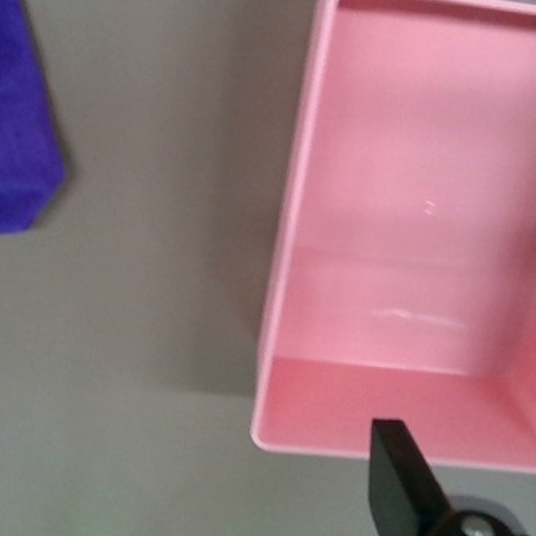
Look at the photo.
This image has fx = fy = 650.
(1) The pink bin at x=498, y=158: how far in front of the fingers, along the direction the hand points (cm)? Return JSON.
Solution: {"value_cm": 32.3}
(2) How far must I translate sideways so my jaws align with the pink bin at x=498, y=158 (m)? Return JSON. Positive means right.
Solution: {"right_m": 0.215}
